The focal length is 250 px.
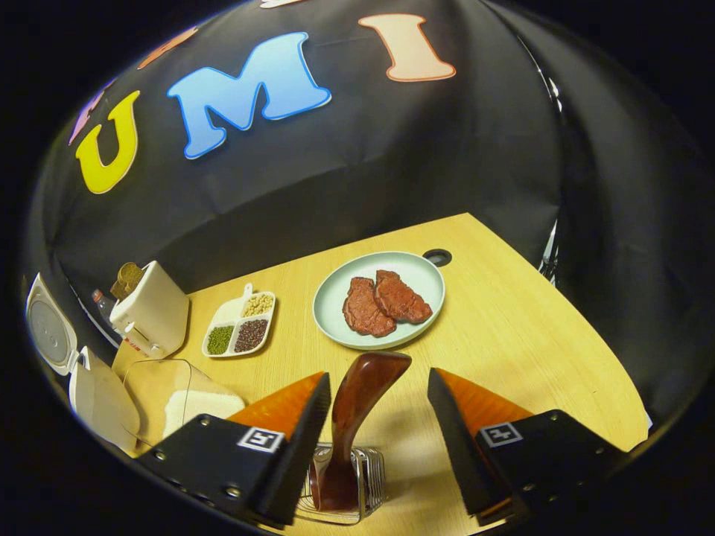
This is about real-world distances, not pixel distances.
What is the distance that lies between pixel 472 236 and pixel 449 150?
0.717 feet

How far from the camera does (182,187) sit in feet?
1.32

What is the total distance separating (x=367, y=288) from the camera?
0.38 meters

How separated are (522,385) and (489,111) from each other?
0.58 meters

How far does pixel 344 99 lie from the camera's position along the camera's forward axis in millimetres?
352

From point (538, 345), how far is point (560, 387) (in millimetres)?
74

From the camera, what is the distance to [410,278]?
37.1 centimetres

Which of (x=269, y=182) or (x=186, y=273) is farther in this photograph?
(x=186, y=273)

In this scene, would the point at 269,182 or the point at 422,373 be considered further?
the point at 269,182

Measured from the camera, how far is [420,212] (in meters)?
0.51

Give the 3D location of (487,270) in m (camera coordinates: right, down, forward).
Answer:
(0.211, 0.004, 0.349)

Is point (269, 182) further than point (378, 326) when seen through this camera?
Yes

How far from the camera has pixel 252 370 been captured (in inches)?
12.43

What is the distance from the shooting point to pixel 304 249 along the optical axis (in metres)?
0.54

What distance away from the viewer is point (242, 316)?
1.356ft

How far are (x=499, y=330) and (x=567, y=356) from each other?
108mm

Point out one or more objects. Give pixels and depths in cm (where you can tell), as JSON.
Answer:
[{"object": "wire chopstick holder", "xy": [366, 487]}, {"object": "pale wooden table", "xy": [530, 335], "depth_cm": 23.5}, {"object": "wooden spoon", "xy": [355, 417], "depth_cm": 10.9}]

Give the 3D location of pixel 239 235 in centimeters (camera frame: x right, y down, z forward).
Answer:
(-27.0, -8.4, 49.5)
